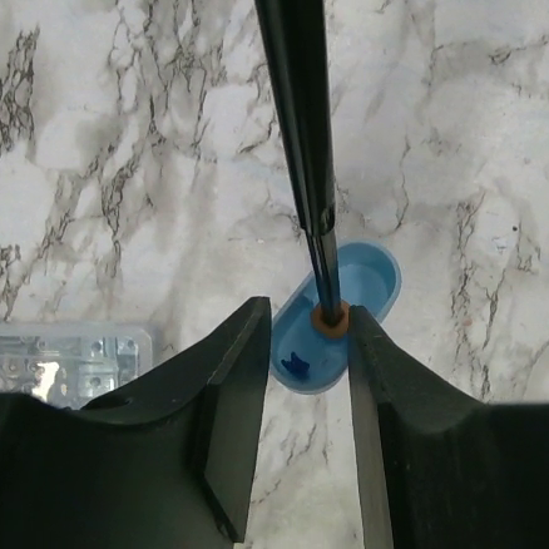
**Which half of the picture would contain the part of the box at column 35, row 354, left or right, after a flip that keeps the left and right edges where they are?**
Left.

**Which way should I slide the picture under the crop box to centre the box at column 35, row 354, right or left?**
Right.

